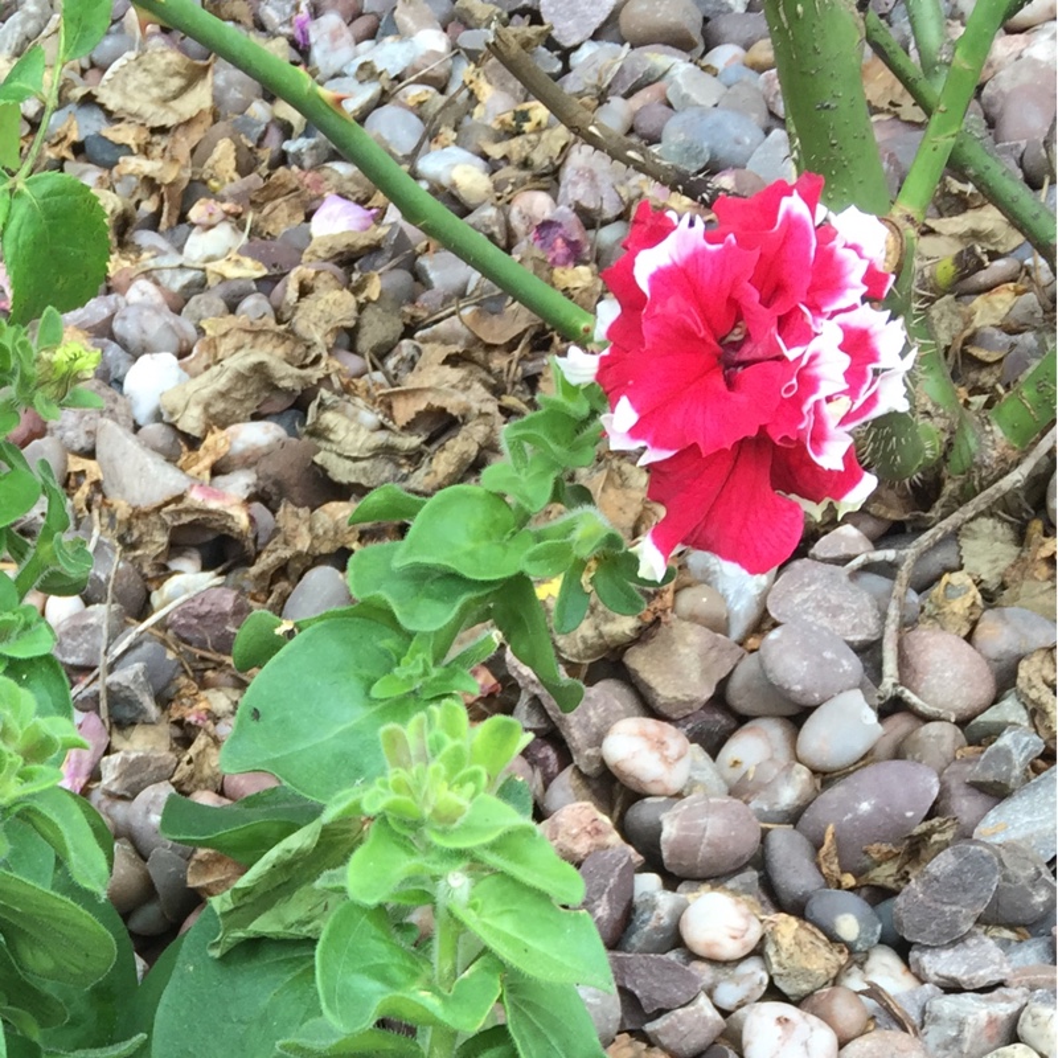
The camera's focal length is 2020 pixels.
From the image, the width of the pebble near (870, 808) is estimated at 0.8 inches.
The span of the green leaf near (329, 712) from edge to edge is 1.8 inches.
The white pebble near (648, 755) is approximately 0.8 inches in width.
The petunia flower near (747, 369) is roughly 2.9 inches across.
